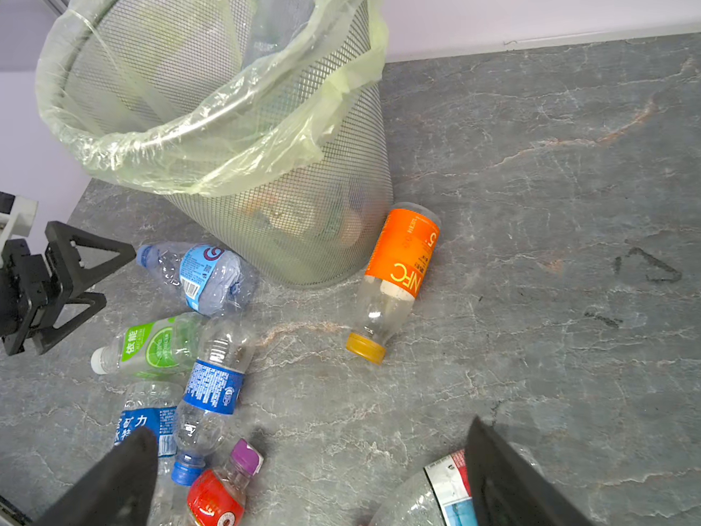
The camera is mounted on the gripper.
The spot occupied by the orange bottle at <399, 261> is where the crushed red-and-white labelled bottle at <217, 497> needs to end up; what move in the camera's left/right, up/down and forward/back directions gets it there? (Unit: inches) 7.0 in to the right, 8.0 in up and 1.2 in forward
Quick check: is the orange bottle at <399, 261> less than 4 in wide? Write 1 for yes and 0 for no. 1
